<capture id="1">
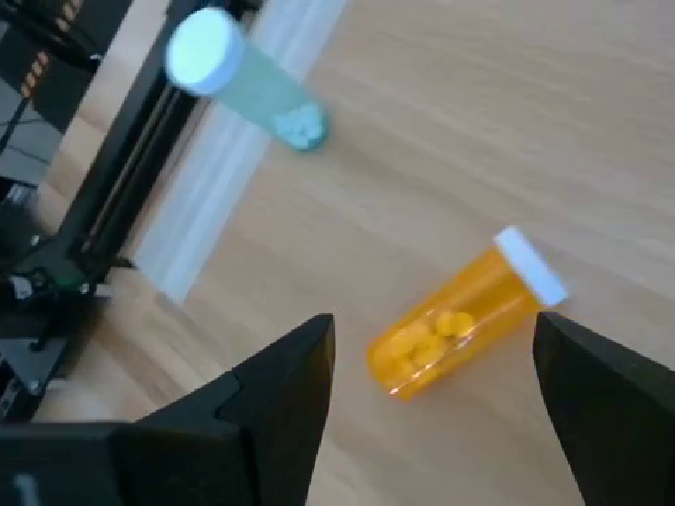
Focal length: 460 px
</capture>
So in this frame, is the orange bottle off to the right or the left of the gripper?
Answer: Right
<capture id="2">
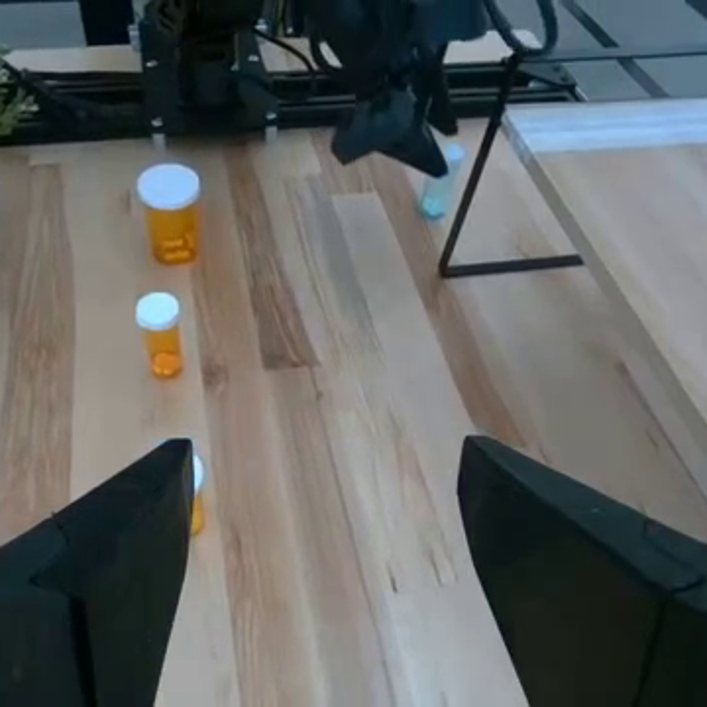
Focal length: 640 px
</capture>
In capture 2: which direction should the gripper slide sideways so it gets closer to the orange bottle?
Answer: Left
